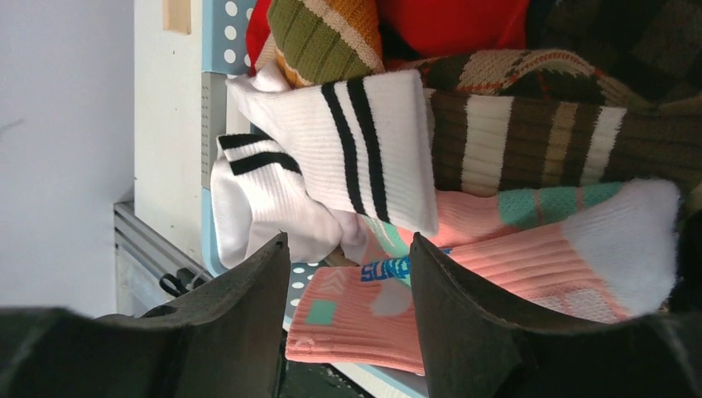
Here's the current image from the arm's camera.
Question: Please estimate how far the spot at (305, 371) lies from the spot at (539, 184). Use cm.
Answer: 29 centimeters.

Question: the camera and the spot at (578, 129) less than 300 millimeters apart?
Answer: Yes.

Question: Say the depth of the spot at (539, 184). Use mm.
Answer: 137 millimeters.

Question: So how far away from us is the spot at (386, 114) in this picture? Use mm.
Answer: 150 millimeters.

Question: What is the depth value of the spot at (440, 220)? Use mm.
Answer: 169 millimeters.

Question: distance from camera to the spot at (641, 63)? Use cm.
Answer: 14 centimeters.

